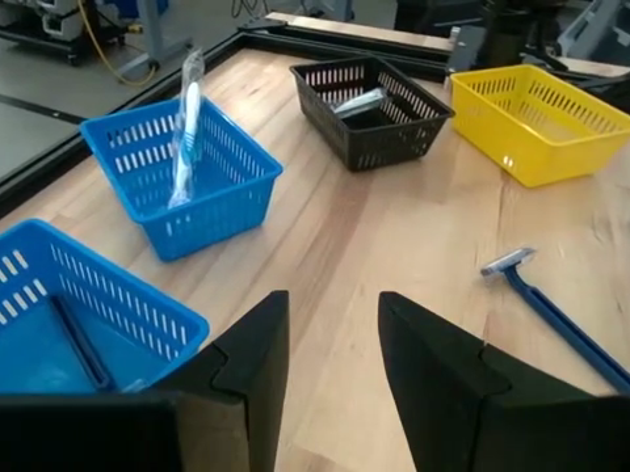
**Tell me if pixel (x=248, y=230) is beyond 27 cm from the camera. Yes or no?**
Yes.

**Where in the image do you see any blue bins, and how far from the camera (in cm)? If something is missing from the image, reply "null".**
(x=209, y=220), 30.6 cm

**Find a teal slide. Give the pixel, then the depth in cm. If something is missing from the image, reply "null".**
null

